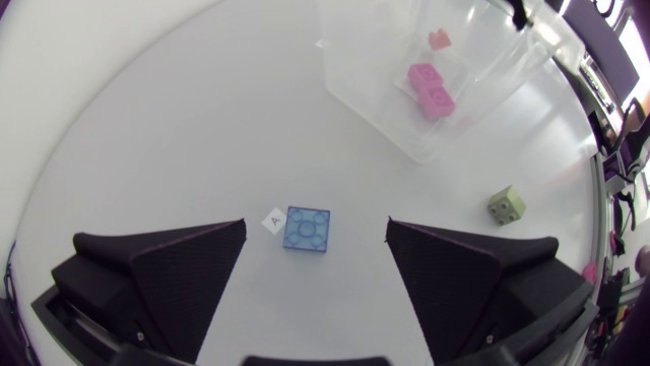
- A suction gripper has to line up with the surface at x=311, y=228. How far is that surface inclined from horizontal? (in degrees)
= 2
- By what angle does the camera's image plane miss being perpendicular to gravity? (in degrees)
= 21
